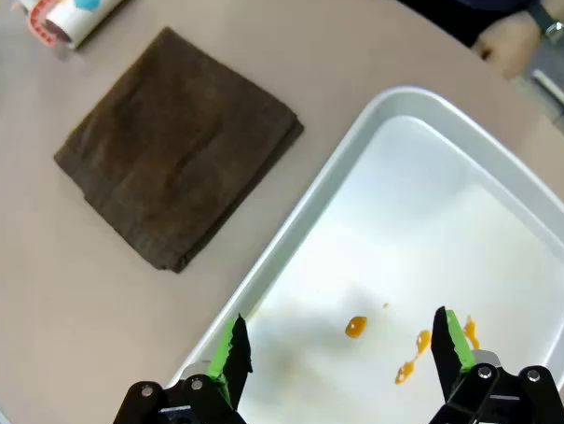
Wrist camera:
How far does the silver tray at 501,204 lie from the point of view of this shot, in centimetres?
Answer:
Depth: 25.3 centimetres.
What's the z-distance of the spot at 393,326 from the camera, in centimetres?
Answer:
Depth: 23.6 centimetres.
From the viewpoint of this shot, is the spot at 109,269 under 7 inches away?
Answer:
No
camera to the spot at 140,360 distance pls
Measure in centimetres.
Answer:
Looks like 22.8 centimetres.
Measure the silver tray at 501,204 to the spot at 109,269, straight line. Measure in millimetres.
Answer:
Around 330 millimetres.
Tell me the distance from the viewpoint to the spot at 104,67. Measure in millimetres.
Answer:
It's 277 millimetres away.
